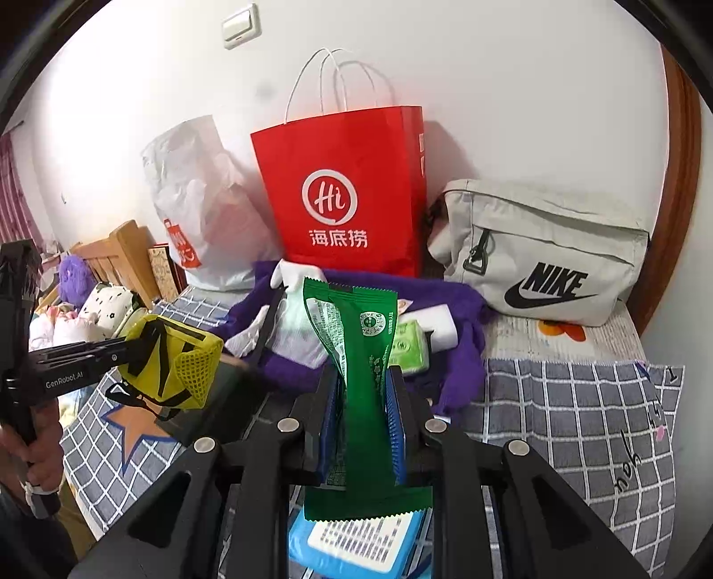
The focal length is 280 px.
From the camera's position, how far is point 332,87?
351mm

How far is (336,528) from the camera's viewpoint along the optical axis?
0.15m

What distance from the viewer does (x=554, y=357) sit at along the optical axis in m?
0.29

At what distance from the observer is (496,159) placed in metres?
0.35

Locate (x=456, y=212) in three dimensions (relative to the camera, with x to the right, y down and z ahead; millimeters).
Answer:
(126, -121, 337)

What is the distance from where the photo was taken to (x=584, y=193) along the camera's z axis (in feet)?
1.05

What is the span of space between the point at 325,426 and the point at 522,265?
0.33 m

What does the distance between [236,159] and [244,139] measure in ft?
0.17

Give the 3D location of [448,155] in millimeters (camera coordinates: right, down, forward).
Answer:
(139, -237, 378)

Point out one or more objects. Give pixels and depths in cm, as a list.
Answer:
- green snack packet (356,338): 12.2 cm

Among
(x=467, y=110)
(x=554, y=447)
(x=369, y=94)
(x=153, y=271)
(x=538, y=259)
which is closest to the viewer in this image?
(x=554, y=447)

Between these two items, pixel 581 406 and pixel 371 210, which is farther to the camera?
pixel 371 210

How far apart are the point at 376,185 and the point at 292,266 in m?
0.17

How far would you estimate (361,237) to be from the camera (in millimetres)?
389

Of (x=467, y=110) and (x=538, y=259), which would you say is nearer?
(x=538, y=259)

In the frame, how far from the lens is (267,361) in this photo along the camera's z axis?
1.142 feet

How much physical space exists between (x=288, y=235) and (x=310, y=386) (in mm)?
257

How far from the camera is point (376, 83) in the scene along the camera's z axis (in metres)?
0.33
